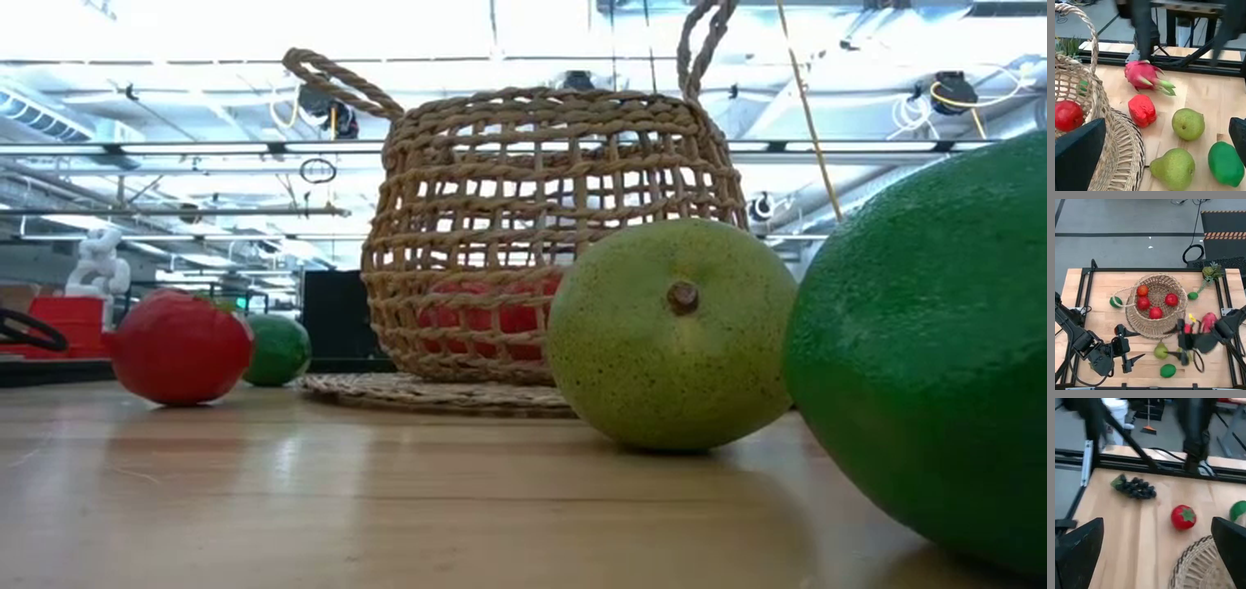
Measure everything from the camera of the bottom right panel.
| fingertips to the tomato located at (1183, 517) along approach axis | 283 millimetres |
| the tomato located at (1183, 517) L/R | right |
